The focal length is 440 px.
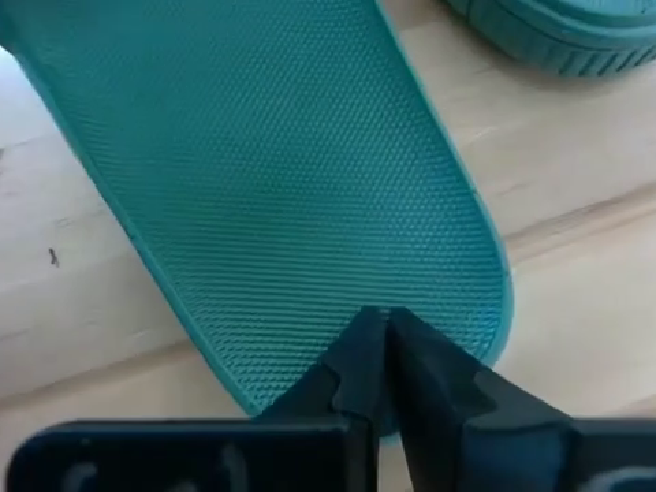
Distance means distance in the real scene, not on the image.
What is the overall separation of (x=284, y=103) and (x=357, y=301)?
2.14 inches

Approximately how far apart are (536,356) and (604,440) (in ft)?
0.30

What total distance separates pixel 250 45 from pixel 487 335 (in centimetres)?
9.6

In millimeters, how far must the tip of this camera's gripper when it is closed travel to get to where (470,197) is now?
40

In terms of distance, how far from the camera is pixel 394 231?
111 mm

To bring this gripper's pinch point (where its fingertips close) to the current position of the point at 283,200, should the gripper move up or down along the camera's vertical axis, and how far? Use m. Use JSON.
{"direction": "up", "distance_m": 0.031}

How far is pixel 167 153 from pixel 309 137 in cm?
3.6

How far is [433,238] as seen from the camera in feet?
0.36

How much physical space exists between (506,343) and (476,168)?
0.05 metres

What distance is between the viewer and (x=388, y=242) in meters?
0.11

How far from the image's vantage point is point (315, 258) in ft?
0.36

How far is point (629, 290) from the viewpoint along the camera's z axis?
121 mm

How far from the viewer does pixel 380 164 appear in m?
0.11

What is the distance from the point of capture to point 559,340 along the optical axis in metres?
0.12

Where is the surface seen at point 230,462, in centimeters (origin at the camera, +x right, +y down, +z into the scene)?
(-0.8, 1.7, 3.5)

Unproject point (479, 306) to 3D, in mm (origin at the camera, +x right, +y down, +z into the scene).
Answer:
(37, 15, 108)

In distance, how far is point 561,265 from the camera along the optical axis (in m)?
0.12

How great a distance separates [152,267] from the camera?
0.11 metres

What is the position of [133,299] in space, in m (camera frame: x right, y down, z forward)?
(-0.053, 0.015, 0.121)

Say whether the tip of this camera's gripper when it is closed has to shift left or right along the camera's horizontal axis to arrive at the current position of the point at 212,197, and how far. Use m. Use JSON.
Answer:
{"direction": "left", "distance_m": 0.043}

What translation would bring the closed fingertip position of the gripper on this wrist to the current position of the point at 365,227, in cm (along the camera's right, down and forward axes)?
(-0.4, -2.5, 0.2)
